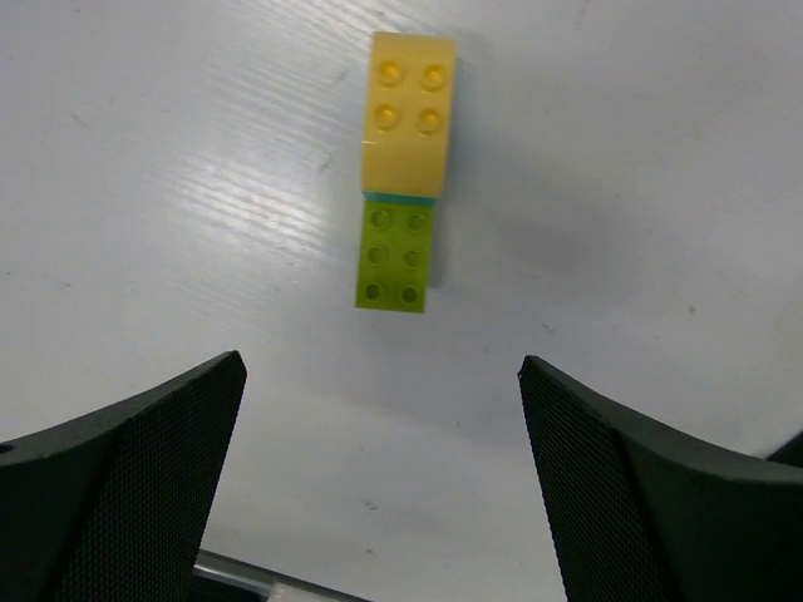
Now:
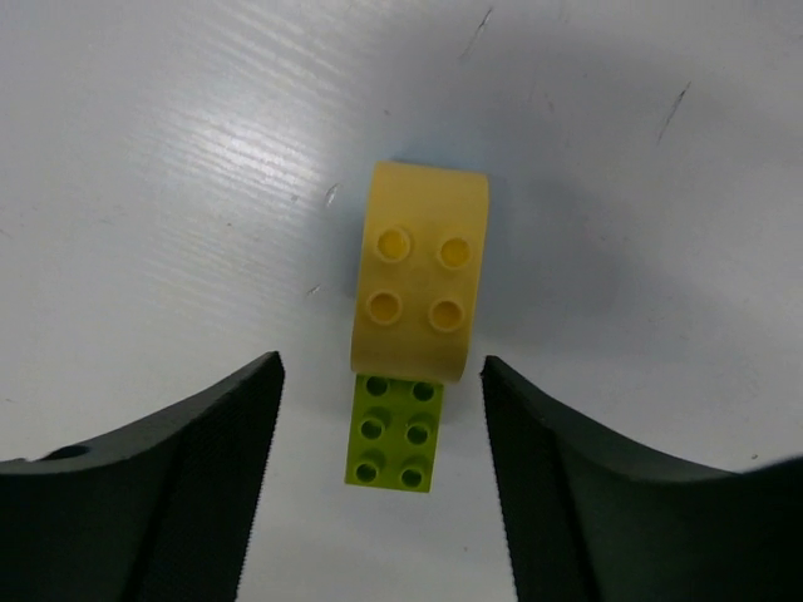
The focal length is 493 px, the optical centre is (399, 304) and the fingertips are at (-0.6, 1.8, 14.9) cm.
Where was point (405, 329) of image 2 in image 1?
[401, 131]
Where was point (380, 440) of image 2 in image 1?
[383, 266]
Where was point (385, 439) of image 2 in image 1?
[387, 265]
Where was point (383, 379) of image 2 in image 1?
[384, 209]
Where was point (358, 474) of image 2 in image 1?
[366, 293]
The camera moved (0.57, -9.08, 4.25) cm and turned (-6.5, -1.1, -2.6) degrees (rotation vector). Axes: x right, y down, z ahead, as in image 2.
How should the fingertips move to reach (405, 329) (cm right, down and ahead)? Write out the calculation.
Same point in image 1: (401, 131)
Lens distortion: small
With the camera's turn undone = (401, 131) rotated by (6.5, 1.1, 2.6) degrees = (420, 66)
Parallax in y = 66 - 329 = -263 px
Pixels from centre = 66 - 304 = -238 px
Depth = (focal length × move down - pixels from centre × move ahead) / parallax = (493 × (-9.08) - (-238) × 4.25) / (-263) = (-4476.44 - (-1011.5)) / (-263) = -3464.94 / (-263) = 13.2 cm
Right of the camera = (x - centre x) × depth / focal length = (405 - 399) × 13.2 / 493 = 0.2 cm
Down from the camera = (y - centre y) × depth / focal length = (329 - 304) × 13.2 / 493 = 0.7 cm
From the fingertips = (right, down, depth) - fingertips = (0.2, 0.7, 13.2) - (-0.6, 1.8, 14.9) = (0.8, -1.1, -1.7) cm
Between the fingers? no
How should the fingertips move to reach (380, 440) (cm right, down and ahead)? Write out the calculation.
Same point in image 1: (383, 266)
Lens distortion: small
With the camera's turn undone = (383, 266) rotated by (6.5, 1.1, 2.6) degrees = (395, 209)
Parallax in y = 209 - 440 = -231 px
Pixels from centre = 209 - 304 = -95 px
Depth = (focal length × move down - pixels from centre × move ahead) / parallax = (493 × (-9.08) - (-95) × 4.25) / (-231) = (-4476.44 - (-403.75)) / (-231) = -4072.69 / (-231) = 17.6 cm
Right of the camera = (x - centre x) × depth / focal length = (380 - 399) × 17.6 / 493 = -0.7 cm
Down from the camera = (y - centre y) × depth / focal length = (440 - 304) × 17.6 / 493 = 4.9 cm
From the fingertips = (right, down, depth) - fingertips = (-0.7, 4.9, 17.6) - (-0.6, 1.8, 14.9) = (-0.1, 3.1, 2.7) cm
Between the fingers? no
